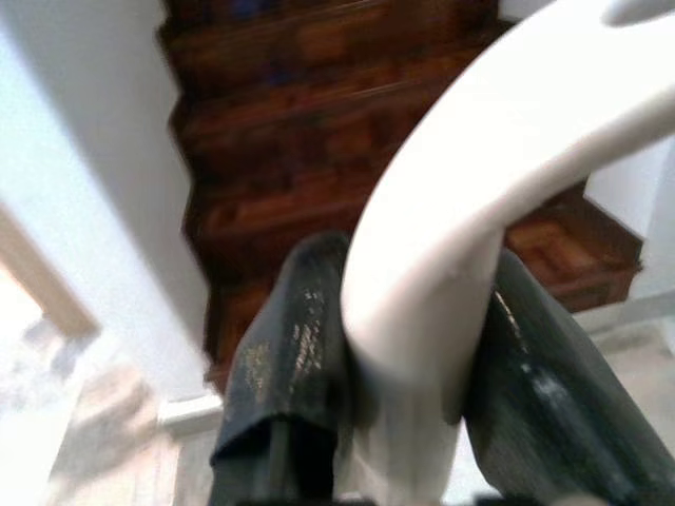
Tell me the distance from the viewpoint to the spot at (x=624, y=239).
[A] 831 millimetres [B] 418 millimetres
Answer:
A
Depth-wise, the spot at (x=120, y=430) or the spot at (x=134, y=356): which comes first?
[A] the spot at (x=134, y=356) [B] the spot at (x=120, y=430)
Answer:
A
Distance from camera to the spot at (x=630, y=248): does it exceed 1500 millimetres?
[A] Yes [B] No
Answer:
B
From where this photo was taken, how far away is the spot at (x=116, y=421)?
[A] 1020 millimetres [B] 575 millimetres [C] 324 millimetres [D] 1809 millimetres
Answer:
A
